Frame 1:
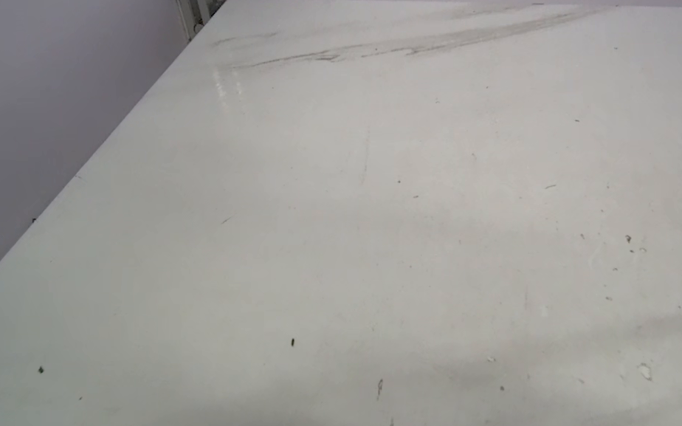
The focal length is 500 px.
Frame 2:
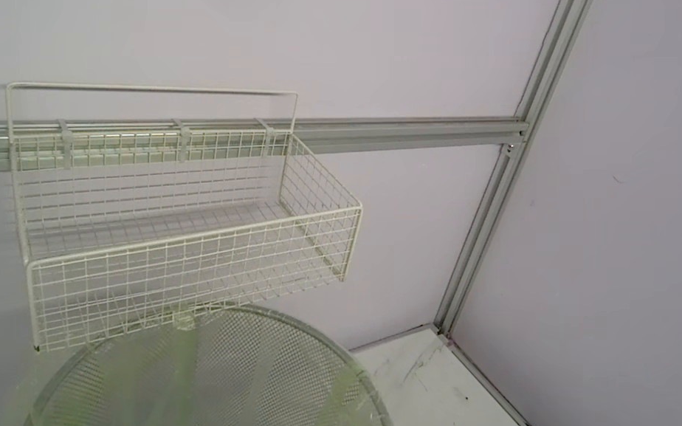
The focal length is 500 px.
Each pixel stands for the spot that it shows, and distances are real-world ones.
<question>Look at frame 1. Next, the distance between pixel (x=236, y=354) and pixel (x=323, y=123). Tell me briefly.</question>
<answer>149 millimeters</answer>
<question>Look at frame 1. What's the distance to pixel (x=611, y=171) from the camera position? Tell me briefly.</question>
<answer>That's 253 millimeters.</answer>
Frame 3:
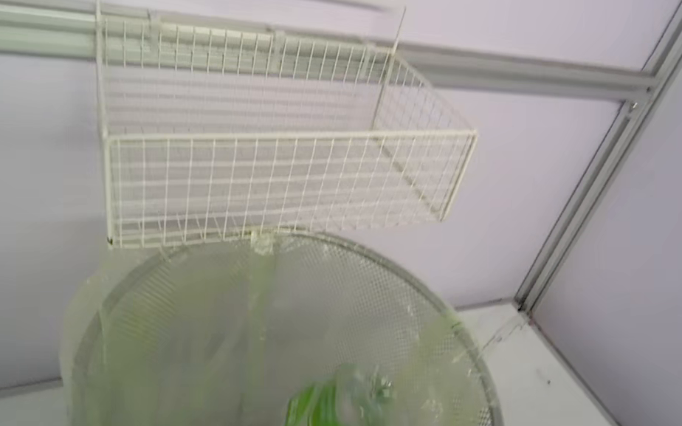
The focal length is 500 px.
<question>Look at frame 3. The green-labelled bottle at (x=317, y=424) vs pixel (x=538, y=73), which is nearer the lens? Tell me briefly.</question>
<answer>Looks like the green-labelled bottle at (x=317, y=424).</answer>
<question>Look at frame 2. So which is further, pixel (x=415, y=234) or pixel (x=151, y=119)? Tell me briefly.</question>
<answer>I'd go with pixel (x=415, y=234).</answer>
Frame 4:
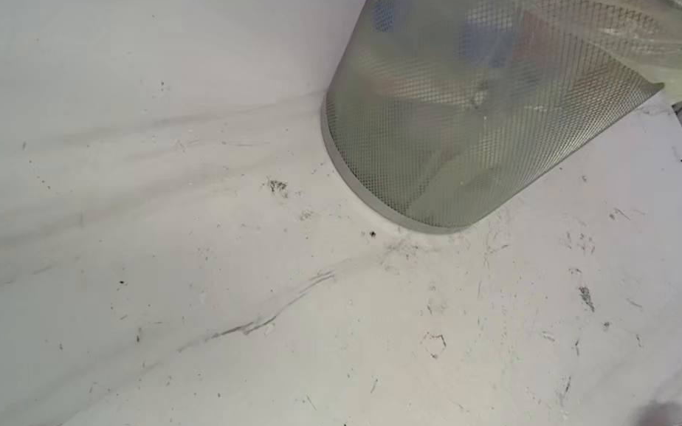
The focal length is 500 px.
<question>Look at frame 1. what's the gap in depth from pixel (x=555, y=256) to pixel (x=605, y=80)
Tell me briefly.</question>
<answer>84 millimeters behind.</answer>
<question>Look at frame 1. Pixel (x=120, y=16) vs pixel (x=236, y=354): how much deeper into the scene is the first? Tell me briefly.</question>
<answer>Around 175 millimeters, I think.</answer>
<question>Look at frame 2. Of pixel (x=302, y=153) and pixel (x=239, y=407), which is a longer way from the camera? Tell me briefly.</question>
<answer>Pixel (x=302, y=153) is the more distant one.</answer>
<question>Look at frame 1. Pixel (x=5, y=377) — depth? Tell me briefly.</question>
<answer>208 millimeters from the camera.</answer>
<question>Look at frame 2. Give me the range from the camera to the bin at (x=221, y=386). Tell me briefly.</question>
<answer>It's roughly 490 millimeters from the lens.</answer>
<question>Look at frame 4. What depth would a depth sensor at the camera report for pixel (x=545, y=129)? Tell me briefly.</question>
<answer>About 360 millimeters from the camera.</answer>
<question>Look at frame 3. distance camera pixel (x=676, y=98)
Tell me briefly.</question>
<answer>The camera is 684 millimeters from pixel (x=676, y=98).</answer>
